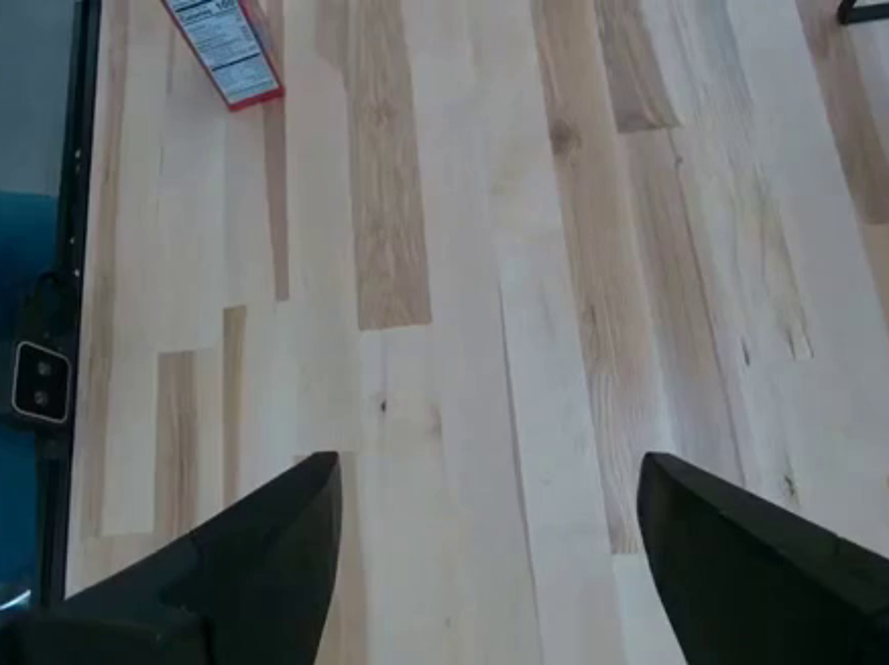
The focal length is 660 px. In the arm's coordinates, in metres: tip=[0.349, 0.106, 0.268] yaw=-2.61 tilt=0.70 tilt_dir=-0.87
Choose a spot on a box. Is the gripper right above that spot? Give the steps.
Box: pixel (232, 29)
Spot straight below the gripper: (520, 560)
Offset right in the picture ≈ -0.160 m
Offset up in the picture ≈ 0.308 m
Picture right, in the arm's axes = (cos(yaw), sin(yaw)) = (cos(-2.61), sin(-2.61)) = (-0.862, -0.507)
Picture up, in the arm's axes = (-sin(yaw), cos(yaw)) = (0.507, -0.862)
Move = offset right × picture right + offset up × picture up = -0.160 × (-0.862, -0.507) + 0.308 × (0.507, -0.862) = (0.294, -0.184) m
Target = tip + move = (0.349, 0.106) + (0.294, -0.184) = (0.643, -0.078) m
Length of the move = √(0.294² + (-0.184)²) = 0.347 m
Lined up (within 0.02 m)? 0.347 ≥ 0.02, so no
